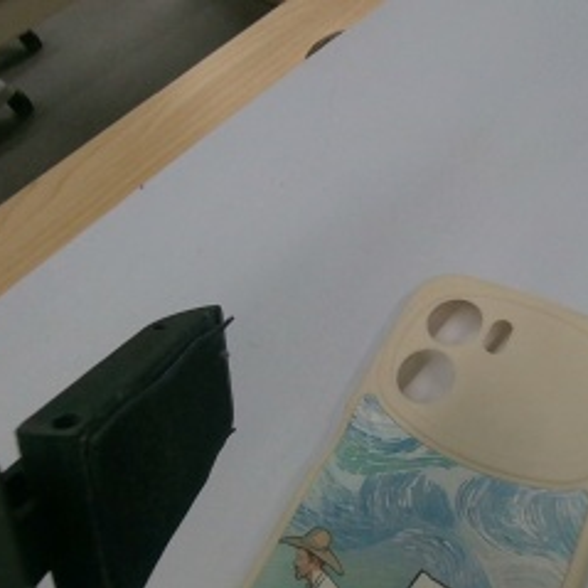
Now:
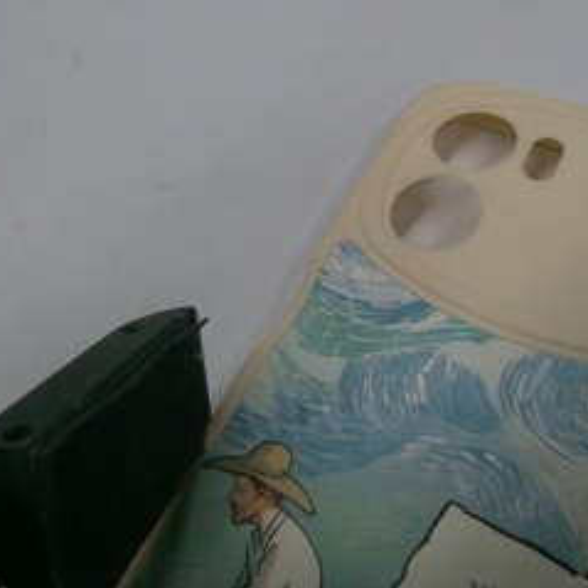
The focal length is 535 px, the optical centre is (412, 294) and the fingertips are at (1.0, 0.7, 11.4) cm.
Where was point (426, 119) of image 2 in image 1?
[425, 304]
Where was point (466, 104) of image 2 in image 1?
[451, 293]
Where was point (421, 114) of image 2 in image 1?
[422, 300]
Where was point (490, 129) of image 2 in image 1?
[467, 310]
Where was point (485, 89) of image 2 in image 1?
[465, 282]
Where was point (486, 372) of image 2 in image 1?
[449, 488]
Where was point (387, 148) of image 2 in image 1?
[397, 327]
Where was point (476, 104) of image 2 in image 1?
[458, 293]
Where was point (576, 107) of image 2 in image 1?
[524, 296]
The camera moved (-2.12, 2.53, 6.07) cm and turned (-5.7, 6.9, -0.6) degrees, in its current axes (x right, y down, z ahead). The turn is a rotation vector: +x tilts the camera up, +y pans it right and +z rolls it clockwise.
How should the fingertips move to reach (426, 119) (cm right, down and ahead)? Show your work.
Same point in image 1: (425, 304)
Lens distortion: small
Without the rotation = (425, 304) rotated by (5.7, -6.9, 0.6) degrees = (360, 250)
Disparity in y = 250 - 119 = 131 px
Pixels from centre = 250 - 294 = -44 px
Depth = (focal length * move down - pixels from centre * move ahead) / disparity = (535 * 2.53 - (-44) * 6.07) / 131 = (1353.55 - (-267.08)) / 131 = 1620.63 / 131 = 12.4 cm
Right of the camera = (x - centre x) * depth / focal length = (426 - 412) * 12.4 / 535 = 0.3 cm
Down from the camera = (y - centre y) * depth / focal length = (119 - 294) * 12.4 / 535 = -4.1 cm
Offset = (right, down, depth) - fingertips = (0.3, -4.1, 12.4) - (1.0, 0.7, 11.4) = (-0.7, -4.8, 1.0) cm
Between the fingers? no
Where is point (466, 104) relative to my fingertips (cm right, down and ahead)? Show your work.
Same point in image 1: (451, 293)
Lens distortion: small
Without the rotation = (451, 293) rotated by (5.7, -6.9, 0.6) degrees = (387, 240)
Disparity in y = 240 - 104 = 136 px
Pixels from centre = 240 - 294 = -54 px
Depth = (focal length * move down - pixels from centre * move ahead) / disparity = (535 * 2.53 - (-54) * 6.07) / 136 = (1353.55 - (-327.78)) / 136 = 1681.33 / 136 = 12.4 cm
Right of the camera = (x - centre x) * depth / focal length = (466 - 412) * 12.4 / 535 = 1.3 cm
Down from the camera = (y - centre y) * depth / focal length = (104 - 294) * 12.4 / 535 = -4.4 cm
Offset = (right, down, depth) - fingertips = (1.3, -4.4, 12.4) - (1.0, 0.7, 11.4) = (0.3, -5.1, 1.0) cm
Between the fingers? no
